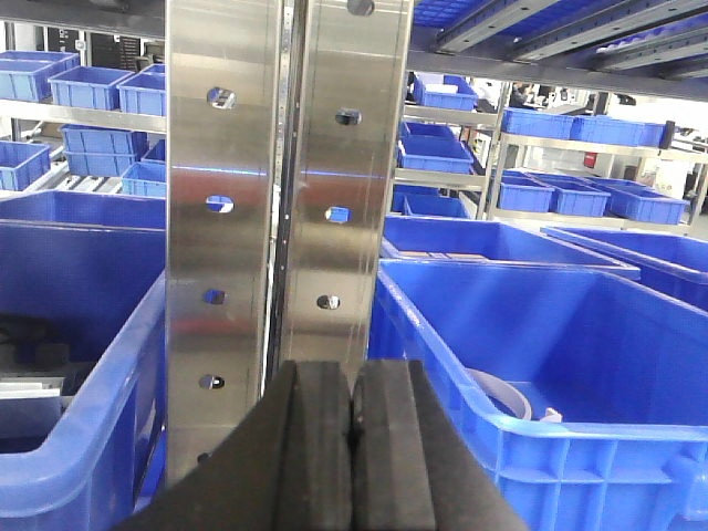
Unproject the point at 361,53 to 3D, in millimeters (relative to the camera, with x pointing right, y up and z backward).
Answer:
(9, 87, -252)

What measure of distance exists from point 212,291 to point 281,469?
0.643 feet

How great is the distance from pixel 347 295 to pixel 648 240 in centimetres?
118.9

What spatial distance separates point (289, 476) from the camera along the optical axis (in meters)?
0.079

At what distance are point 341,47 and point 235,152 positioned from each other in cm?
6.9

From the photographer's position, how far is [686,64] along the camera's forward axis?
0.975 meters

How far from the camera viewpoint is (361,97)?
0.857ft

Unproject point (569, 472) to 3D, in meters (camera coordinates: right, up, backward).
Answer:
(0.122, -0.124, -0.295)

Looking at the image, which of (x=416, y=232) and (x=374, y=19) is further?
(x=416, y=232)

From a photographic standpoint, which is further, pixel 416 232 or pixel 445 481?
pixel 416 232

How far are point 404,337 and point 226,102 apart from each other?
0.903ft

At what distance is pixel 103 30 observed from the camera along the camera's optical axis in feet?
2.949

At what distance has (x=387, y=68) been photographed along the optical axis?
10.22 inches

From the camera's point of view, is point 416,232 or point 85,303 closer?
point 85,303

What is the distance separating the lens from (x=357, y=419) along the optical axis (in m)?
0.094

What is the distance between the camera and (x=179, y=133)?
238mm

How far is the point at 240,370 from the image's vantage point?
0.274 m
